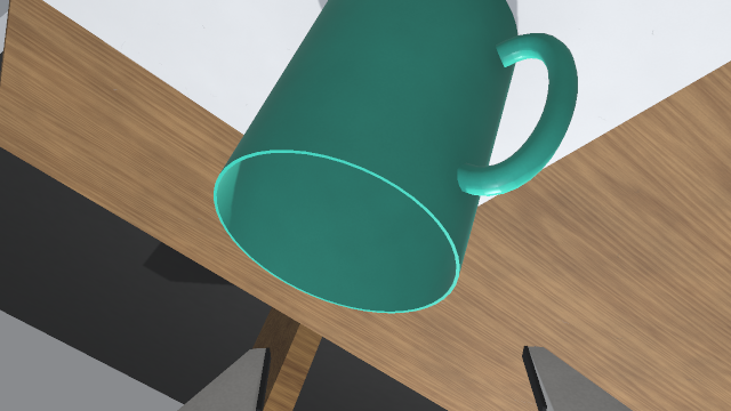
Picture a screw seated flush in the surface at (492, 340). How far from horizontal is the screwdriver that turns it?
90 deg.

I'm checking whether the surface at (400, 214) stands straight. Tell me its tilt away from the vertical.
0 deg.

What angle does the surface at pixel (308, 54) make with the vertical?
1 deg.

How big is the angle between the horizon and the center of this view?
36 deg.

